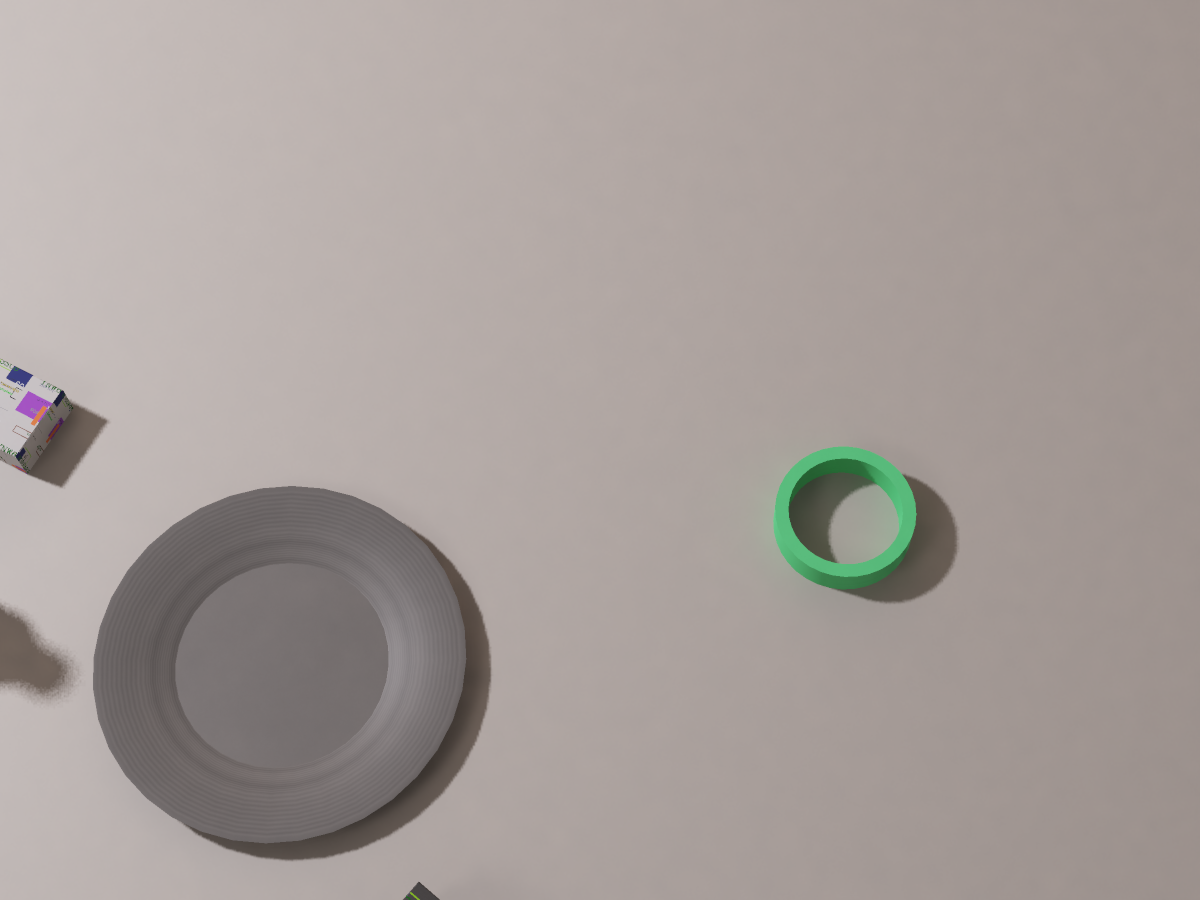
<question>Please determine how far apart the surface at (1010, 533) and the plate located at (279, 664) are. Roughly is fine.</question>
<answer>Straight line: 0.5 m.</answer>
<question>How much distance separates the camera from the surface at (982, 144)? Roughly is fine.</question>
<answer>Somewhere near 1.6 m.</answer>
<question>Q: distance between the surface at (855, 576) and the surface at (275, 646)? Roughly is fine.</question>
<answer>Just about 0.4 m.</answer>
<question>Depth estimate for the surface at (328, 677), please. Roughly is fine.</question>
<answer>The surface at (328, 677) sits about 1.4 m away.</answer>
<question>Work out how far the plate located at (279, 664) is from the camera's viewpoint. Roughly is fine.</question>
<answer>The camera is 1.4 m from the plate located at (279, 664).</answer>
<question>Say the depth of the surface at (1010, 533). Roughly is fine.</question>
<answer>Somewhere near 1.5 m.</answer>
